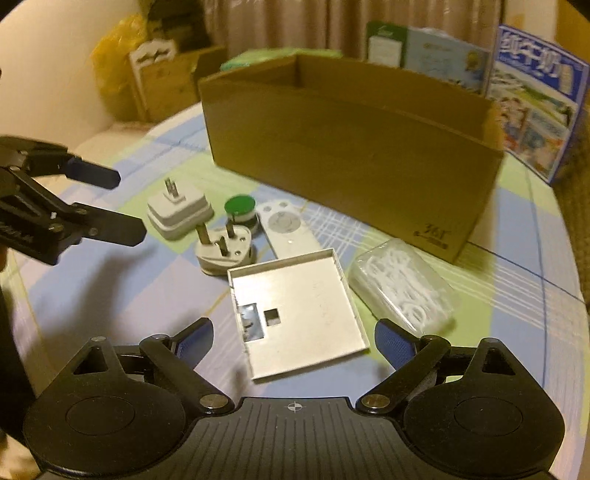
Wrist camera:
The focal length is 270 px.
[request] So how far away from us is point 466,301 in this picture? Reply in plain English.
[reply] It's roughly 21.4 cm from the lens.
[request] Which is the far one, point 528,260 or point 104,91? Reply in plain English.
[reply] Point 104,91 is further away.
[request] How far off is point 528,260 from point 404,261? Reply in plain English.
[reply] About 19.6 cm.
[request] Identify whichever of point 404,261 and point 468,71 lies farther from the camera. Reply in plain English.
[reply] Point 468,71 is the more distant one.
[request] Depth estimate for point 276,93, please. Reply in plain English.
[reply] Roughly 22.6 cm.
